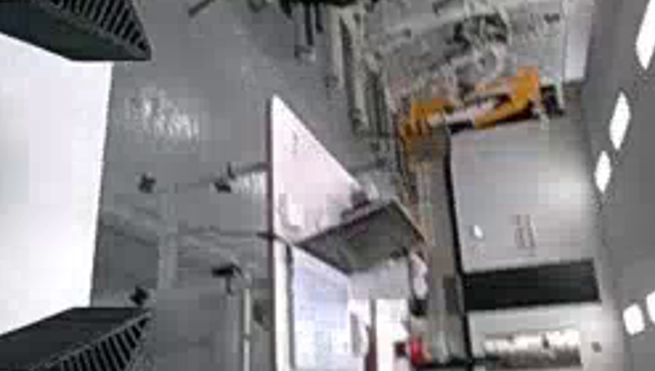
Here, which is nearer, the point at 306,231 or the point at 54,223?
the point at 54,223

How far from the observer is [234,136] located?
8.876 feet

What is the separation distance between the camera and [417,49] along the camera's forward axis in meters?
5.36

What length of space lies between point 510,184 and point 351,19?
4562mm

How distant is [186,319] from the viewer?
6.740 feet

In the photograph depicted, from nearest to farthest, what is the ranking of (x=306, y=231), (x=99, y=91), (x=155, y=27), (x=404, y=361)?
(x=99, y=91) → (x=306, y=231) → (x=404, y=361) → (x=155, y=27)

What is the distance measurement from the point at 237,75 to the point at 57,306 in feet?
7.88

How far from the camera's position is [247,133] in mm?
2829

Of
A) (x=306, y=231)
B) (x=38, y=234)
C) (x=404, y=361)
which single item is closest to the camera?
(x=38, y=234)

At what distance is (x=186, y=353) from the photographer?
6.652 feet

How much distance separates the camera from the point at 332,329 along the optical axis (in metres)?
1.32

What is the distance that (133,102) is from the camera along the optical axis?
6.638ft

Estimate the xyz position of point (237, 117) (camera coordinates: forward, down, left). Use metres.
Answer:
(2.749, -0.321, 0.426)

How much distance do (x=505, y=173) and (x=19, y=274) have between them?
845.4cm

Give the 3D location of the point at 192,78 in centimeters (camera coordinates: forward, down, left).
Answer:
(241.2, -44.8, 56.1)

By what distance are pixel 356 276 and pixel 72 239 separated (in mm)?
1054

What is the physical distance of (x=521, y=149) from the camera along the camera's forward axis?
8.41 m

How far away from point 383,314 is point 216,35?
154.6 cm

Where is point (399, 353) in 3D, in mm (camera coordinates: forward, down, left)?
(1911, 560, -239)

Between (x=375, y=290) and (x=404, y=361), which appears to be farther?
(x=404, y=361)

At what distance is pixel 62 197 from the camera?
0.53 meters

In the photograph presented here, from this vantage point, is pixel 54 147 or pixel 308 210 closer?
pixel 54 147

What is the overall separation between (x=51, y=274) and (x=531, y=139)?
856.5 cm
